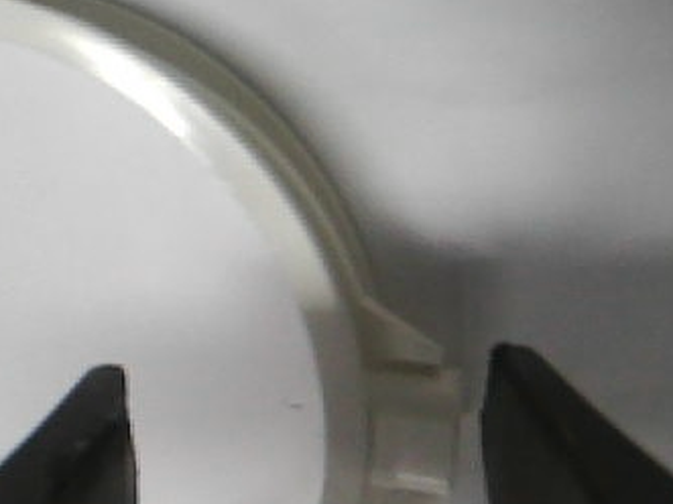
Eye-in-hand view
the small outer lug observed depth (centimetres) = 14.7
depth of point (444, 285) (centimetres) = 15.5
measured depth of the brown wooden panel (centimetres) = Brown wooden panel not found.
